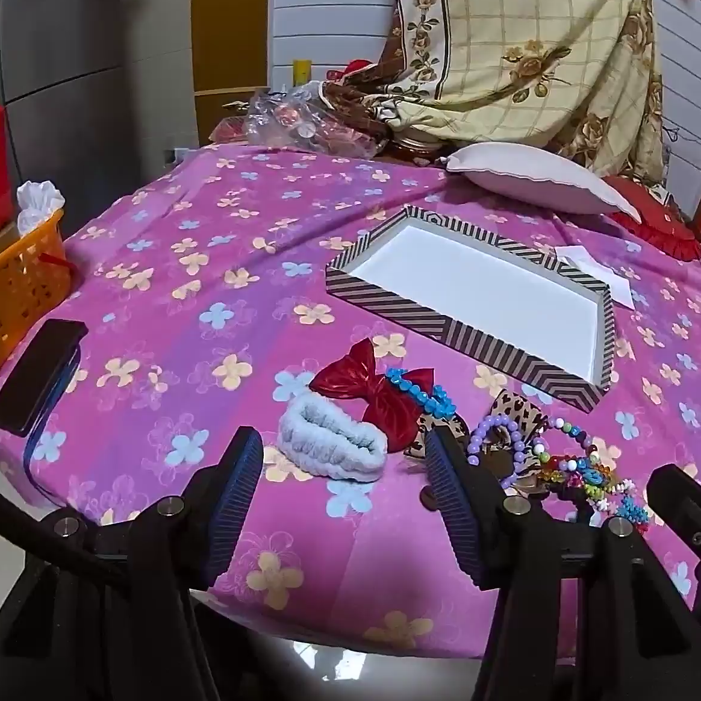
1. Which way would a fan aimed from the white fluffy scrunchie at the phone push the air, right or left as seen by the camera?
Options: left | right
left
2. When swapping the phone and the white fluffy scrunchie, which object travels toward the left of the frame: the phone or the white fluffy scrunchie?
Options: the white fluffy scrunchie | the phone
the white fluffy scrunchie
